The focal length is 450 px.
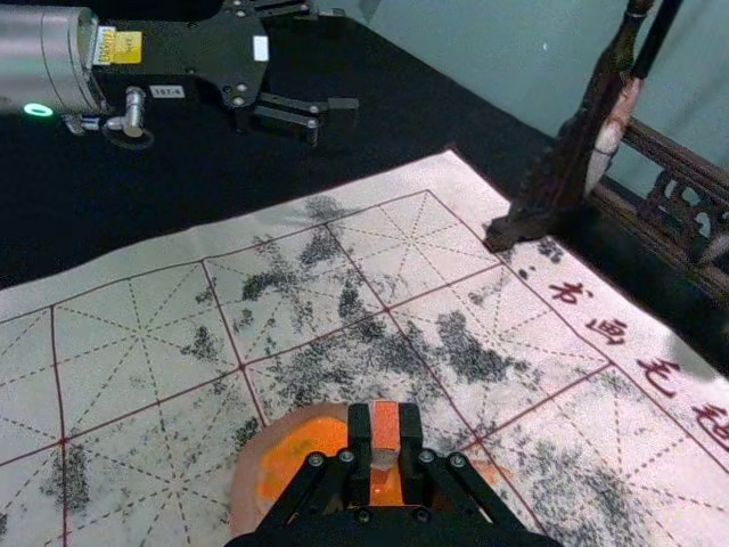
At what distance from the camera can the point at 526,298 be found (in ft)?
0.994

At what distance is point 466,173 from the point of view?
15.80 inches

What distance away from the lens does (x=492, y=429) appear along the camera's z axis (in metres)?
0.239

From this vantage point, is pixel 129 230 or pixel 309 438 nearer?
pixel 309 438

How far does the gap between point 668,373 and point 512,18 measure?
0.362 metres

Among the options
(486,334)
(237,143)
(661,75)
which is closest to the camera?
(486,334)

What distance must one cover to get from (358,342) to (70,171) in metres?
0.310

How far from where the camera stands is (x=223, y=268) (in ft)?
1.051

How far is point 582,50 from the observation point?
0.388 metres

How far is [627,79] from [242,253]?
265 mm

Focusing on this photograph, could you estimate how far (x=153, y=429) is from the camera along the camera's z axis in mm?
239

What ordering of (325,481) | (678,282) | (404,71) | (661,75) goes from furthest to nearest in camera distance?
1. (404,71)
2. (661,75)
3. (678,282)
4. (325,481)

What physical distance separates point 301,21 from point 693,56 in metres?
0.278

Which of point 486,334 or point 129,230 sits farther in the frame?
point 129,230

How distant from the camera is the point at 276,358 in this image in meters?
0.269

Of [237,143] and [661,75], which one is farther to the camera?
[237,143]

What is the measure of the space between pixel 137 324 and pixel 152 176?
0.165 m

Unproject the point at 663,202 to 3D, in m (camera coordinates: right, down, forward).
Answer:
(0.171, -0.041, 0.252)

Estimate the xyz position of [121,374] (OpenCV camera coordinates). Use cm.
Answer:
(-14.1, 5.9, 26.1)

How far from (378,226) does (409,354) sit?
11.9cm

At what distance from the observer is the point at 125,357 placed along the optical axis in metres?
0.269

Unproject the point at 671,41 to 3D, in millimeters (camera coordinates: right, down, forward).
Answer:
(228, -171, 328)

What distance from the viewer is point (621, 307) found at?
0.296m
